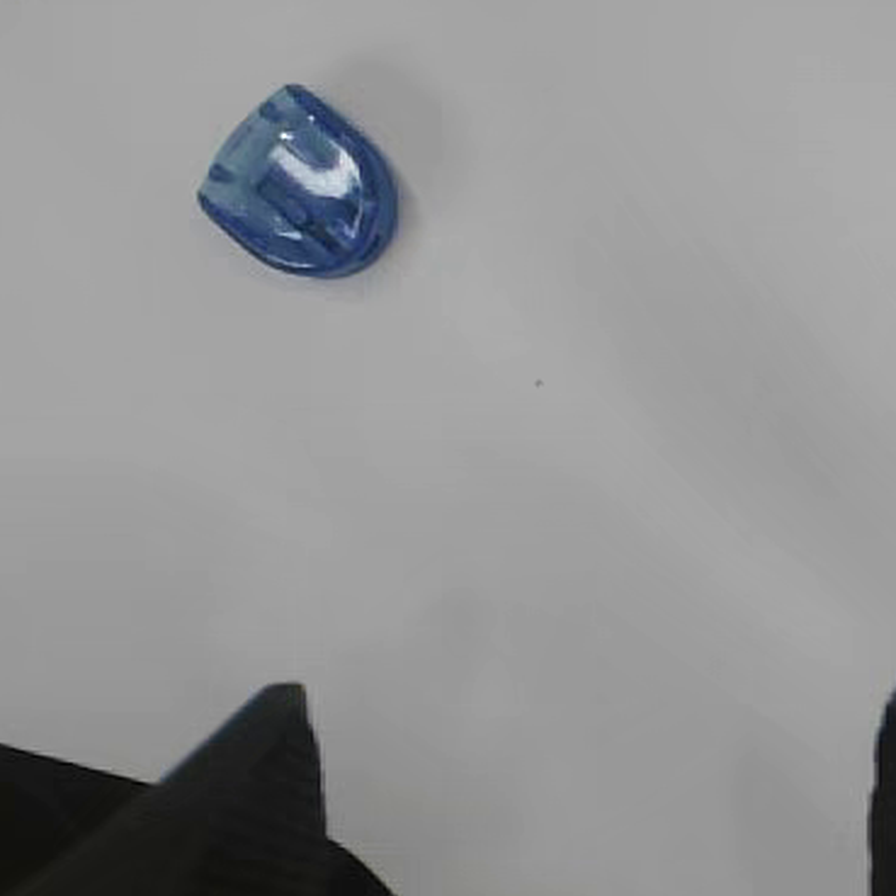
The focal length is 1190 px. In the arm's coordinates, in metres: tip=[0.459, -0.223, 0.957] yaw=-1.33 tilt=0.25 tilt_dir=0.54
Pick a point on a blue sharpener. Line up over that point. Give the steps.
Blue sharpener: pixel (299, 183)
Where the gripper would land: (630, 439)
Gap right in the image ≈ -0.073 m
Gap up in the image ≈ 0.059 m
Image right, in the arm's axes = (cos(yaw), sin(yaw)) = (cos(-1.33), sin(-1.33)) = (0.238, -0.971)
Image up, in the arm's axes = (-sin(yaw), cos(yaw)) = (0.971, 0.238)
Move = gap right × image right + gap up × image up = -0.073 × (0.238, -0.971) + 0.059 × (0.971, 0.238) = (0.040, 0.085) m
Goal = tip + move = (0.459, -0.223) + (0.040, 0.085) = (0.499, -0.138) m
Distance to move = √(0.040² + 0.085²) = 0.094 m
Lined up already (within 0.02 m)? 0.094 ≥ 0.02, so no
